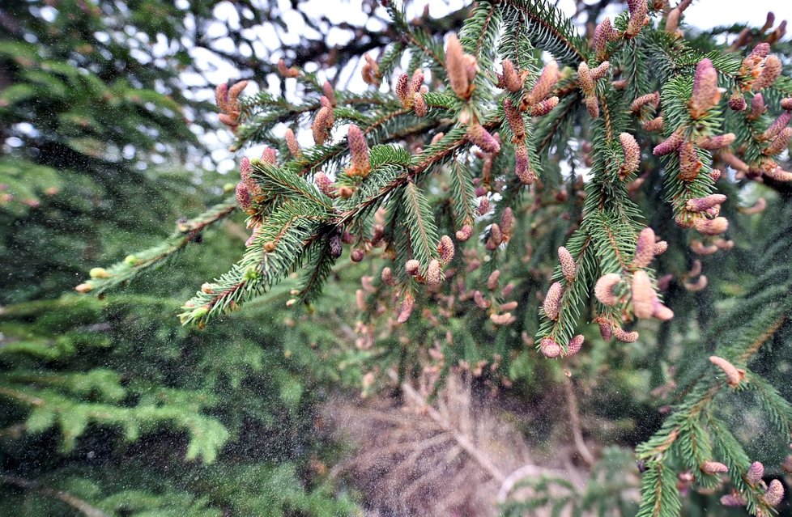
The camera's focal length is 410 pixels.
Question: I'd like to know the width of the young pink cone @ (457, 68). In metres, please.
Answer: about 0.009 m

Question: What's the physical length of the new bud @ (358, 152) in metres?
Answer: about 0.024 m

Question: How far from the camera would you say the young pink cone @ (457, 68) is in metres?
Answer: about 0.140 m

